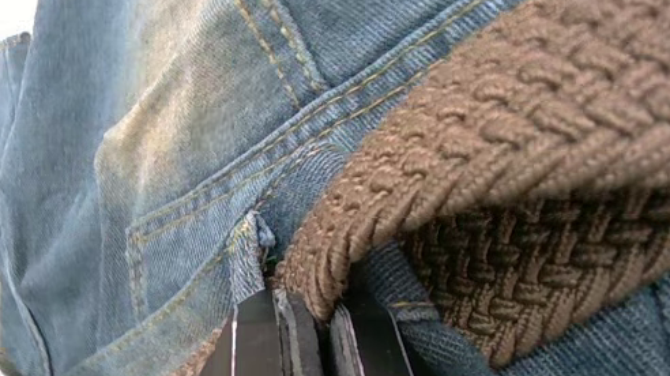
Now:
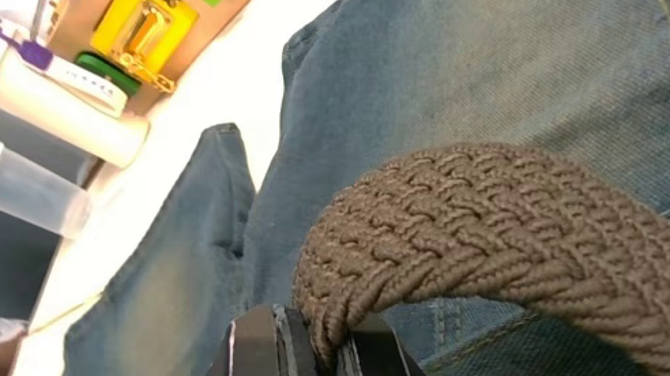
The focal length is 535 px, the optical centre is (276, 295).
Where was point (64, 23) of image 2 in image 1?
out of view
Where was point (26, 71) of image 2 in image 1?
out of view
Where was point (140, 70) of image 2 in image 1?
out of view
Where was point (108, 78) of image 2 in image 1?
out of view
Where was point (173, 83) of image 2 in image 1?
out of view
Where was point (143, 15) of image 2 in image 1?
out of view
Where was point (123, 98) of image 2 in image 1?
out of view
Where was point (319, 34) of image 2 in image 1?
out of view
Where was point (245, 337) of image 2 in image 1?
on the gripper
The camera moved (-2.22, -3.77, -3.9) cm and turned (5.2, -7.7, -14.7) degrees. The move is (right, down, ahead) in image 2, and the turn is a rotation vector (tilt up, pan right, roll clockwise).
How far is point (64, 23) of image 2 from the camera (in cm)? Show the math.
Same point in image 1: out of view, so can't triangulate
Estimated depth ≈ 54.2 cm
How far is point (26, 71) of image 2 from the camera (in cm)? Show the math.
Same point in image 1: out of view, so can't triangulate
Estimated depth ≈ 54.3 cm
